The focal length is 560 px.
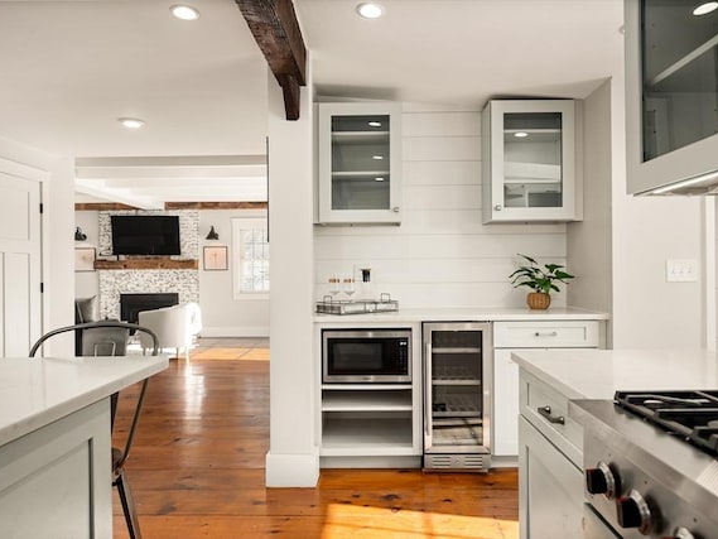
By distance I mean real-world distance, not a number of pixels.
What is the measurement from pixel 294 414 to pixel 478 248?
1.67 metres

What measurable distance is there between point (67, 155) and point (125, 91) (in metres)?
2.47

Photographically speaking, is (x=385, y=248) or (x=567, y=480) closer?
(x=567, y=480)

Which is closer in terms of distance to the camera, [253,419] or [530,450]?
[530,450]

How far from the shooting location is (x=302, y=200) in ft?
9.83

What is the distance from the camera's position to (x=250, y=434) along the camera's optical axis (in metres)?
4.01

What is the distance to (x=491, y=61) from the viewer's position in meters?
3.01

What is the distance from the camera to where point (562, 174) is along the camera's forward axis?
3459 millimetres

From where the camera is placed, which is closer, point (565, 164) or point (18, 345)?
point (565, 164)

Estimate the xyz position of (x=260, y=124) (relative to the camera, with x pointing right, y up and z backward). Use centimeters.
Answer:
(-80, 119, -456)

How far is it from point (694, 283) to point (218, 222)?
8.76 metres

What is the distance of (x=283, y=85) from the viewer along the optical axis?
9.13 feet

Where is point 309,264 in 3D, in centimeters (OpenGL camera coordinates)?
(-27, 3, -304)

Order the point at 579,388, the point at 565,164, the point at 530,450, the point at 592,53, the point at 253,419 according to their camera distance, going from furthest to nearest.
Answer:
1. the point at 253,419
2. the point at 565,164
3. the point at 592,53
4. the point at 530,450
5. the point at 579,388

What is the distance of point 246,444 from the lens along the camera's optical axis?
3.79m

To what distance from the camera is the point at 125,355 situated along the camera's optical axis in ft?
6.78

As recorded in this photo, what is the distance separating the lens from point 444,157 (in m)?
3.76

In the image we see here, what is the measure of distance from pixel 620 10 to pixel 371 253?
78.5 inches

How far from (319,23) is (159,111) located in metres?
2.06

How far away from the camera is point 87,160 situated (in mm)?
6235

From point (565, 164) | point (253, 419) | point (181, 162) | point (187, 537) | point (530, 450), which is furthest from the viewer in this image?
point (181, 162)

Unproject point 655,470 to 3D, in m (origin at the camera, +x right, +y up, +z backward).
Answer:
(0.43, -0.29, -0.80)

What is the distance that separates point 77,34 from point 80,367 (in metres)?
2.00
